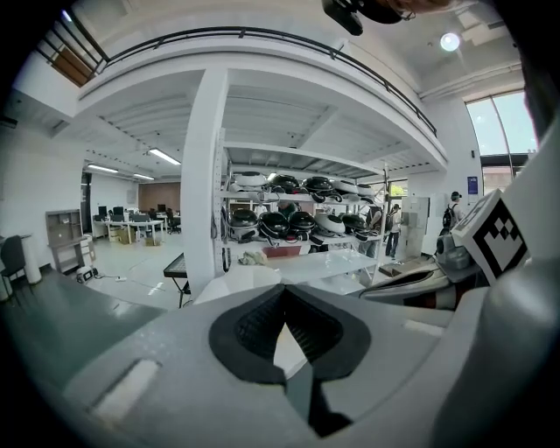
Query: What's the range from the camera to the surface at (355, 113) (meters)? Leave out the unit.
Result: 1.30
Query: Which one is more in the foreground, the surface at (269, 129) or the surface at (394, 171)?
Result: surface at (269, 129)
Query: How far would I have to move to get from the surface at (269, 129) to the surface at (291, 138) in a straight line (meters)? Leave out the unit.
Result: 0.58
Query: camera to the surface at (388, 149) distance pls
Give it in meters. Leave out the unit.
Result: 2.41
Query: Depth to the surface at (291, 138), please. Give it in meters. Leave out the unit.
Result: 2.62
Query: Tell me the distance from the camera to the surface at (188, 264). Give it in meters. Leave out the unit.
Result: 0.88
